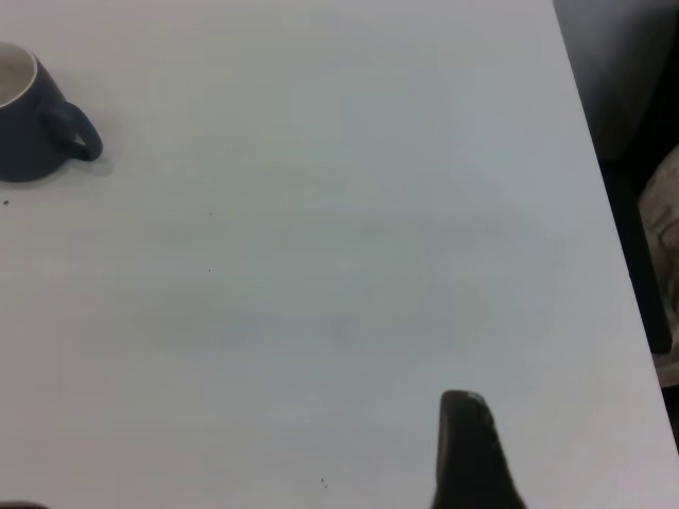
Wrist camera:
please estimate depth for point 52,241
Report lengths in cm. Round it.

about 54 cm

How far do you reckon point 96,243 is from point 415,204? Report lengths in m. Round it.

about 0.27 m

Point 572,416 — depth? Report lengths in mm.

about 477 mm

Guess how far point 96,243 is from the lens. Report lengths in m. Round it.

about 0.54 m

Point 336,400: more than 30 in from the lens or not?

no

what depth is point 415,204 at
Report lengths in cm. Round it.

about 56 cm

